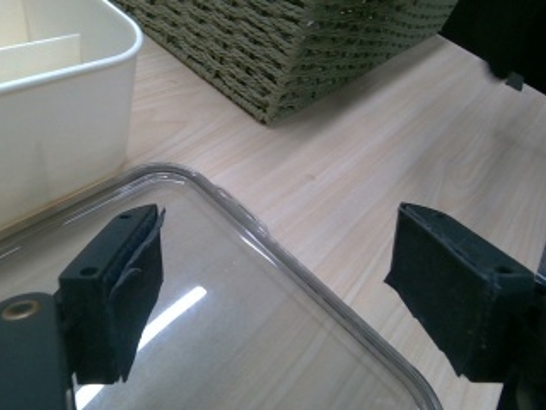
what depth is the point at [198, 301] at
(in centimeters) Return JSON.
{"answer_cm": 17.3}

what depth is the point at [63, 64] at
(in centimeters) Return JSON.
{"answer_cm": 19.6}

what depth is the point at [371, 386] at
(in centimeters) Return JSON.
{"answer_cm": 17.5}

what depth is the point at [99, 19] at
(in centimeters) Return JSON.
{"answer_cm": 17.6}

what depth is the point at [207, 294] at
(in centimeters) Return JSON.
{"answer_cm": 17.7}

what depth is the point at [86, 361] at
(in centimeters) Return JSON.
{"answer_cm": 6.8}

